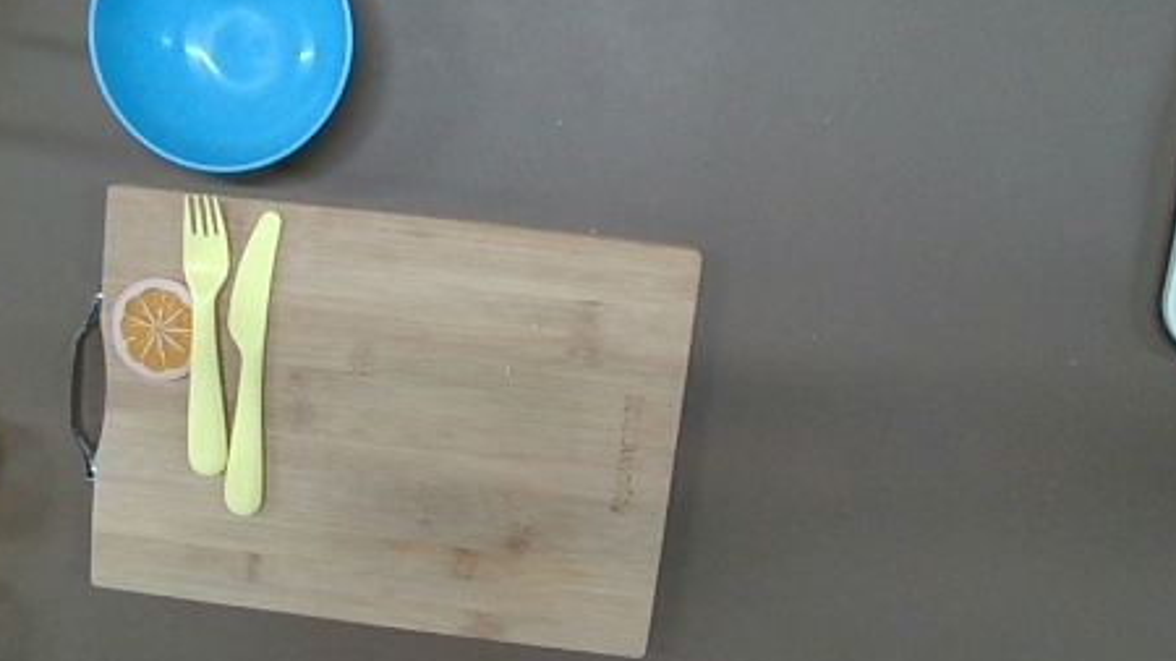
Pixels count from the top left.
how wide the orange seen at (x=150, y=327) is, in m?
about 0.046 m

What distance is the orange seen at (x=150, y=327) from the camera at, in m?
about 0.569 m

